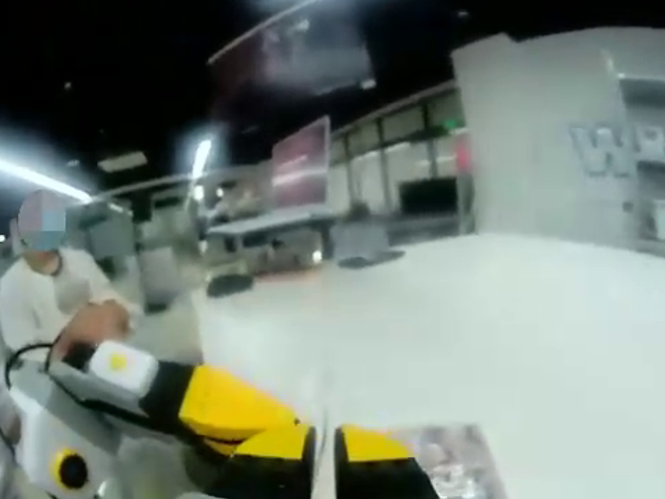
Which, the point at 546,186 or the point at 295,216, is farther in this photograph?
the point at 546,186

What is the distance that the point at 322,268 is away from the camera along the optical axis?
0.705 meters

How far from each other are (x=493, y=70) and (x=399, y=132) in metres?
1.737

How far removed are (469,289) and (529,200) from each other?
2.692 meters

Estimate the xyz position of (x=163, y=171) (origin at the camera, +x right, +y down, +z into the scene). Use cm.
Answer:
(-278.1, -139.6, 423.7)

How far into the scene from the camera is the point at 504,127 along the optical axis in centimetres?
248.9

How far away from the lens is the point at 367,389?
21.4 centimetres

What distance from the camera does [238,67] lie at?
79.7 cm

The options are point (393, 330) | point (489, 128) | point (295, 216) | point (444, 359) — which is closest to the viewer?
point (444, 359)

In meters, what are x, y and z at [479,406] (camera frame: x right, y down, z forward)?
(0.109, 0.108, 0.171)

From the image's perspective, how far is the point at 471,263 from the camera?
0.637 metres

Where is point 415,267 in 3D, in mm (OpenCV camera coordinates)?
(185, 37, 637)

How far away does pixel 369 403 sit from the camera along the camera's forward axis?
7.69 inches

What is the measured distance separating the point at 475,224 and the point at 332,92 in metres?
2.739

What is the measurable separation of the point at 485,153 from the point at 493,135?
8.98 inches

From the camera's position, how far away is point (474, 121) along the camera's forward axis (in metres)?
2.742

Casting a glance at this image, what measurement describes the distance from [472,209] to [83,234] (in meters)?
5.308

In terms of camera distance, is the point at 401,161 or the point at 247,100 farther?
the point at 401,161

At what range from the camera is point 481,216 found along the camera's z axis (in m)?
2.870

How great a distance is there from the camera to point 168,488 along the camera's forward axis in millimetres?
109

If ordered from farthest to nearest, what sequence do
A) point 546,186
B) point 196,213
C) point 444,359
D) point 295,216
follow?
1. point 196,213
2. point 546,186
3. point 295,216
4. point 444,359

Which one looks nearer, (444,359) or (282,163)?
(444,359)

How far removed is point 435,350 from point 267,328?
0.683 feet
